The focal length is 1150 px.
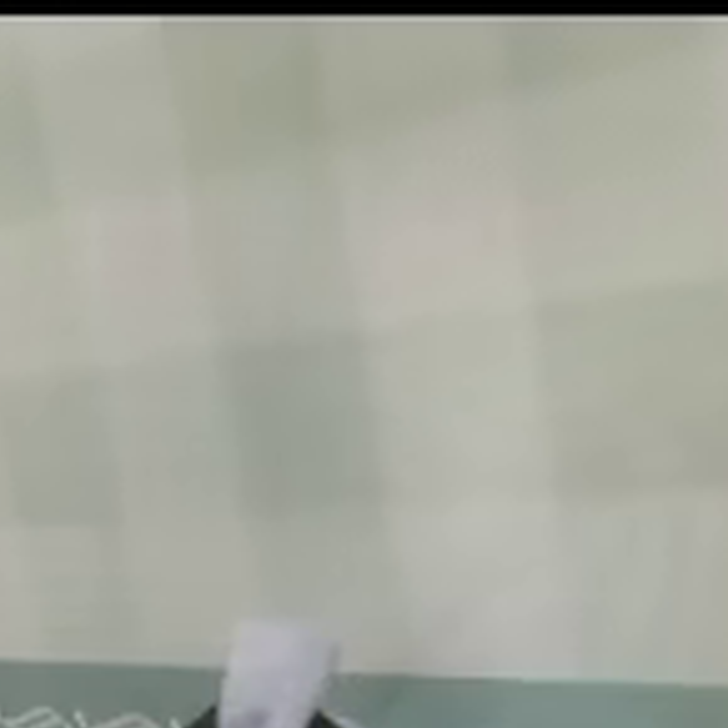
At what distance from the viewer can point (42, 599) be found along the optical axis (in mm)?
318

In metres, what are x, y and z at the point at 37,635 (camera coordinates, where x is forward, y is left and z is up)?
(0.321, 0.094, -0.078)

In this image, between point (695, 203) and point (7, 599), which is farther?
point (7, 599)

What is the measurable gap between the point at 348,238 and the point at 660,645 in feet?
0.36

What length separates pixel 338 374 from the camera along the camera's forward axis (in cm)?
26.7

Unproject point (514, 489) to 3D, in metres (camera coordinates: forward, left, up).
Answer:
(0.252, -0.032, -0.027)

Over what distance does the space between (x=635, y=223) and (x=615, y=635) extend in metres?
0.09

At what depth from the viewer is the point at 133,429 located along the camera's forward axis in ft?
0.97

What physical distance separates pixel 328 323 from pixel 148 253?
52mm

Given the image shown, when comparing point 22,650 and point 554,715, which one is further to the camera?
point 22,650

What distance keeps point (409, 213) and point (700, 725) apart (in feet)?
0.41

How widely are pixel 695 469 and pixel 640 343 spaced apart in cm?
2.7

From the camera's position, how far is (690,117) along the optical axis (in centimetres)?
22.9

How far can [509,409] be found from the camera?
25.0 cm

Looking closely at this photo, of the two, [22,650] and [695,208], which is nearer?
[695,208]

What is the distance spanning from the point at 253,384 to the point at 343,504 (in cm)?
3.6

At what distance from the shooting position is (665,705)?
0.24 metres

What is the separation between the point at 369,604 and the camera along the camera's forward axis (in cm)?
27.1

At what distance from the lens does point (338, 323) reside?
0.872 feet

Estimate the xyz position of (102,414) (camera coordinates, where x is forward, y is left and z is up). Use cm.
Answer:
(29.9, 6.9, -1.3)

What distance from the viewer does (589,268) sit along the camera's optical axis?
240 millimetres
